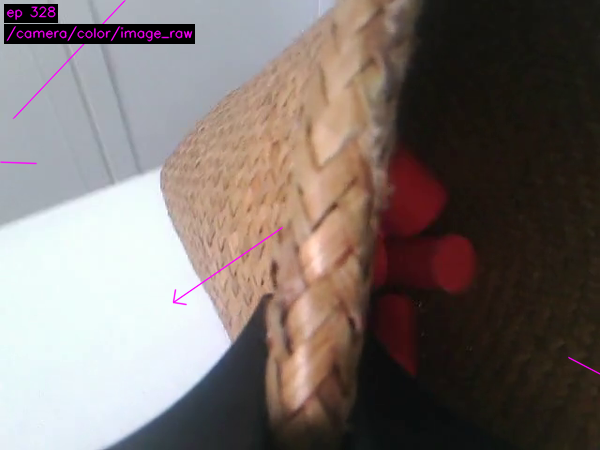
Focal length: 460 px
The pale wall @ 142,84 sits 0.60 meters from the camera.
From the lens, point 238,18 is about 0.62 meters away.
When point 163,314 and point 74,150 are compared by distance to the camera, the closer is point 163,314.
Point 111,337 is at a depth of 0.48 meters.
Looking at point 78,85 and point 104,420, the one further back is point 78,85.
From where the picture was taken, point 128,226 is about 0.62 meters away.
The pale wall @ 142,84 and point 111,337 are 0.32 meters apart.
